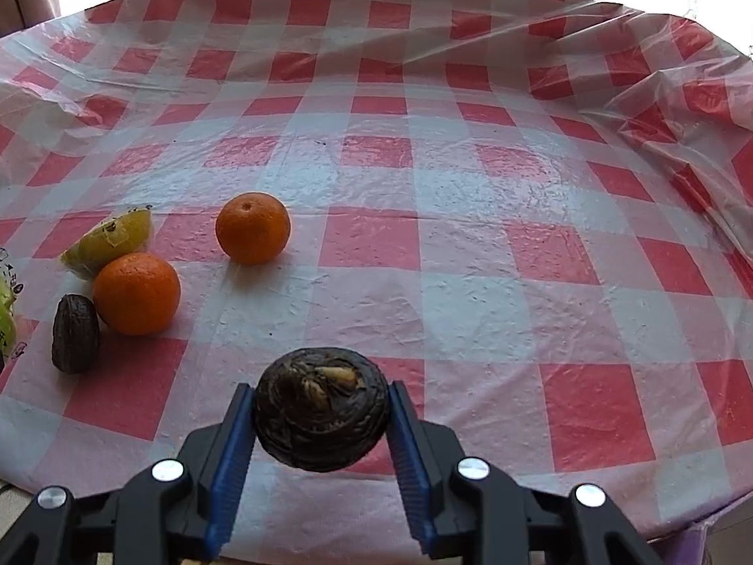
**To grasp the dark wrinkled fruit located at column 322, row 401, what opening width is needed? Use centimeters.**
3.8 cm

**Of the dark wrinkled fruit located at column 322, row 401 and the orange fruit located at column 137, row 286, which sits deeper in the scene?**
The orange fruit

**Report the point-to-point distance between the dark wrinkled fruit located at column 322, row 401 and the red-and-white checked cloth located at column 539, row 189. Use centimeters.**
25.4 cm

